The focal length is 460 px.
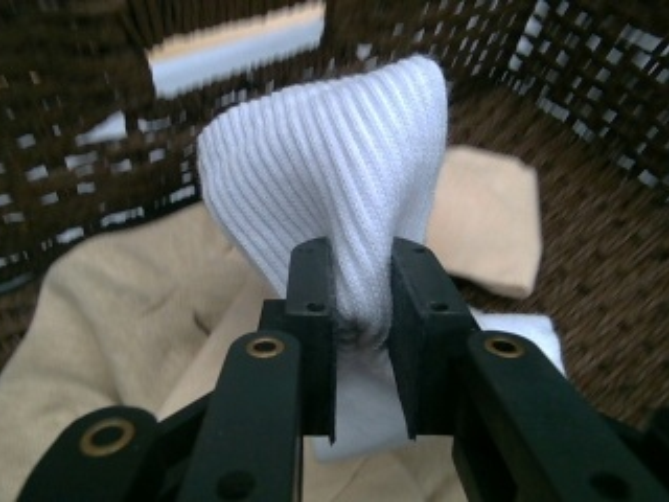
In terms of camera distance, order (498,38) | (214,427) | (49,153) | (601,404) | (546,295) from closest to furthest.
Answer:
(214,427), (49,153), (601,404), (546,295), (498,38)

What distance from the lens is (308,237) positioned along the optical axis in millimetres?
116

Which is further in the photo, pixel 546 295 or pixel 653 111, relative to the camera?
pixel 653 111

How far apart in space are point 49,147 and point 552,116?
0.27m

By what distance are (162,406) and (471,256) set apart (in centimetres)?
13.7

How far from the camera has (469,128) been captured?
26.9 cm

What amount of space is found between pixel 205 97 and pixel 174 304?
82mm

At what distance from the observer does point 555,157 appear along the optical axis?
0.26 m

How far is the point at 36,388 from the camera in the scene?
0.480 feet

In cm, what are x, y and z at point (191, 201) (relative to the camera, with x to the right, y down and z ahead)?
(-6.8, -2.3, 21.2)

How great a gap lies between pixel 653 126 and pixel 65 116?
0.27m

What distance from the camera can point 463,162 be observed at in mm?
234

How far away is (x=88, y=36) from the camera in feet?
0.44

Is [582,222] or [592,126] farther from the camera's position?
[592,126]

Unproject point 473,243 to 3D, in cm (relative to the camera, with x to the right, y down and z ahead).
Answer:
(6.1, -0.3, 20.5)

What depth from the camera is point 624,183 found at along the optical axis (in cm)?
26.0

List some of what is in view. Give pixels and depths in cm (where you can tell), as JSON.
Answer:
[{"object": "white ribbed cloth", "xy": [339, 178]}, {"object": "beige cloths", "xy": [120, 314], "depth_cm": 15.8}]

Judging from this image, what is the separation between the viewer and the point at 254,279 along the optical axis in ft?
0.58
